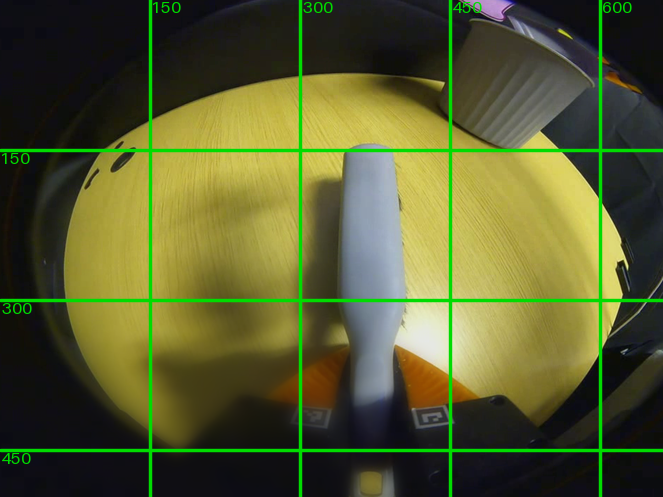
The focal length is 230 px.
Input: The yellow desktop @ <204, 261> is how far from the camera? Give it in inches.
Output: 6.5
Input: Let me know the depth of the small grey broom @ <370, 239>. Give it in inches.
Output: 4.5
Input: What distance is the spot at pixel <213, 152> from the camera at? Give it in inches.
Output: 8.4
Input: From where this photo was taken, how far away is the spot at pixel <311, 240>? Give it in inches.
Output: 7.1
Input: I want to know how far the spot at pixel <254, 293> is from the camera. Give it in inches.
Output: 6.4
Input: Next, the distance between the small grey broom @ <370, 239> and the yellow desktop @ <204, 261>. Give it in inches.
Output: 5.4
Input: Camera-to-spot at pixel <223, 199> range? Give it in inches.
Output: 7.4
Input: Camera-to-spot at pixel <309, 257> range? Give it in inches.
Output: 6.9
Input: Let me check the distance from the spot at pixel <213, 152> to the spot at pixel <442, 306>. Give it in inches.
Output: 11.7
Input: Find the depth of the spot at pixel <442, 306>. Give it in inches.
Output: 6.4
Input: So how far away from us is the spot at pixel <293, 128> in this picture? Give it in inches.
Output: 9.1
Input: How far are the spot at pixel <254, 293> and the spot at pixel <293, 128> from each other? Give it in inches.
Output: 8.3
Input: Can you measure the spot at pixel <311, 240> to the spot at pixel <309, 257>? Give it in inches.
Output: 0.7
